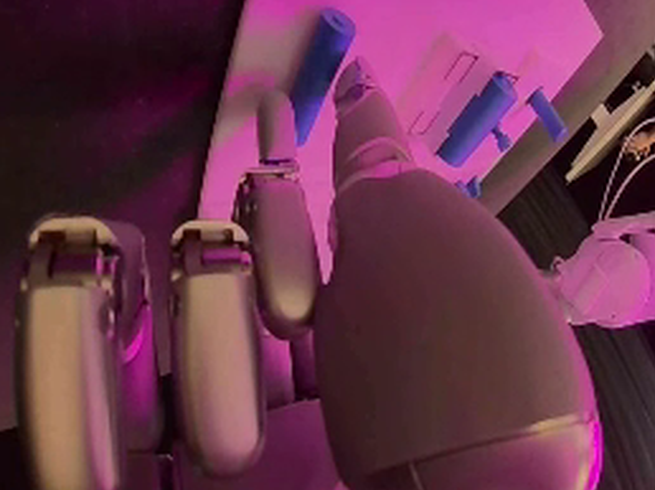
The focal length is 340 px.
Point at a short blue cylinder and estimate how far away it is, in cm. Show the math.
Location: (483, 110)
Edge pixels: (442, 158), (510, 83)
Apparent span = sqrt((510 - 442)**2 + (158 - 83)**2) = 101 px
Real span ~ 6.0 cm
Depth = focal length * real span / apparent span = 340 * 6.0 / 101 = 20.2 cm
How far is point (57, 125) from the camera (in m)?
0.10
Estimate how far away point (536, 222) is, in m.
1.87
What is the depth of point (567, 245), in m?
1.95
